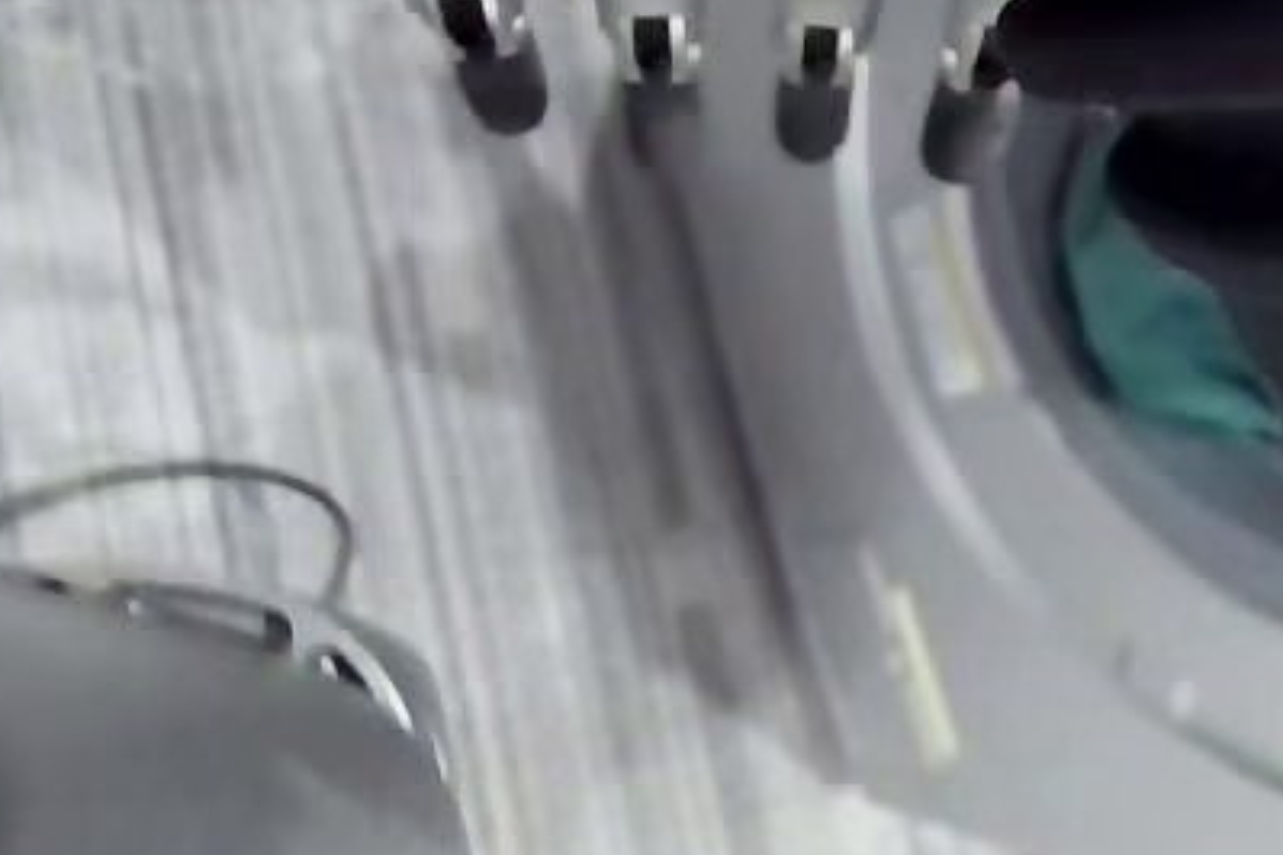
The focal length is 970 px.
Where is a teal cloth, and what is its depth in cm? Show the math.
Location: (1178, 368)
Edges: (1072, 187), (1220, 439)
Size in pixels = √((1220 − 1072)² + (439 − 187)²) = 292 px
Actual size ≈ 11.2 cm
Depth = focal length × actual size / size in pixels = 970 × 11.2 / 292 = 37.2 cm
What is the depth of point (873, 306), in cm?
49.8
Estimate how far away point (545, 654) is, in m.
0.580
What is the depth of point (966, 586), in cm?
47.9
